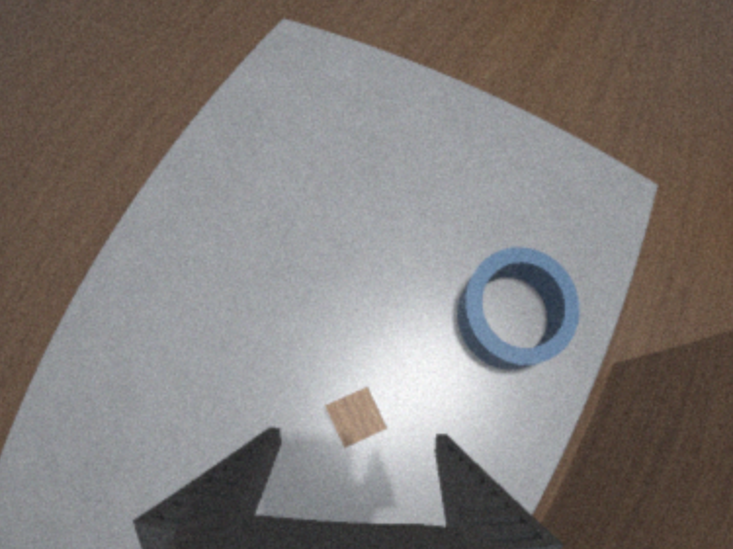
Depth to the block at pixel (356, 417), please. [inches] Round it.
14 in.
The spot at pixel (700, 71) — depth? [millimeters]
1375 mm.
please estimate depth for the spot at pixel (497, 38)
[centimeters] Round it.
140 cm.
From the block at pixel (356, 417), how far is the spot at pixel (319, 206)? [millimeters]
215 mm.
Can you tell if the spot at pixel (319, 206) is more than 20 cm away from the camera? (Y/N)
Y.
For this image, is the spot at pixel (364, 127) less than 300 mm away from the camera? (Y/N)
N.
